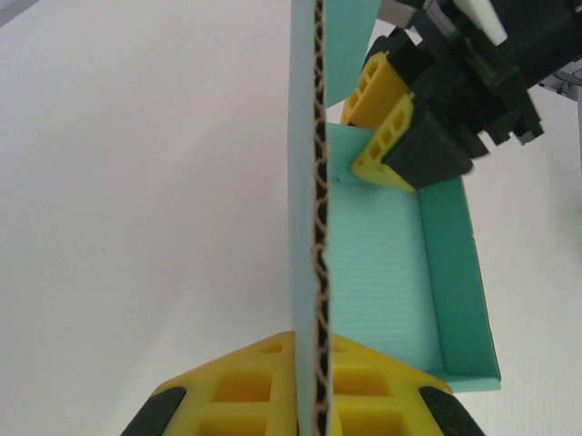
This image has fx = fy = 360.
The surface at (420, 374) is less than 5 inches from camera, true? (Y/N)
=> Y.
what's the real distance the surface at (260, 272) to the surface at (535, 266)
(Unit: inches) Roughly is fine.
=> 12 inches.
The surface at (260, 272) or the surface at (83, 34): which one is farther away from the camera?
=> The surface at (83, 34).
At what distance from the camera does the surface at (535, 266) appear in inches? Roughly is fine.
=> 15 inches.
Estimate the distance that separates the surface at (491, 272) and the surface at (25, 142). (Unit: inches) Roughly is fine.
=> 19 inches.
is the surface at (491, 272) closer than 30 inches to the camera
(Y/N)
=> Y.
